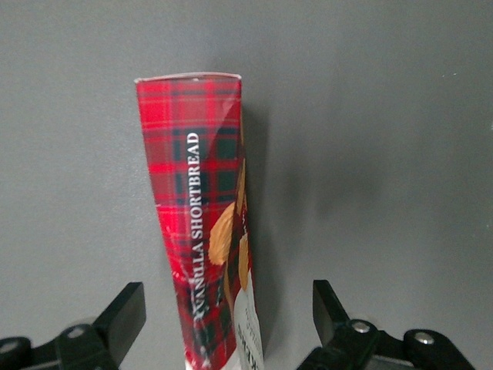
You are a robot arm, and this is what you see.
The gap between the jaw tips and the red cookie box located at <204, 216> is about 6.4 cm.
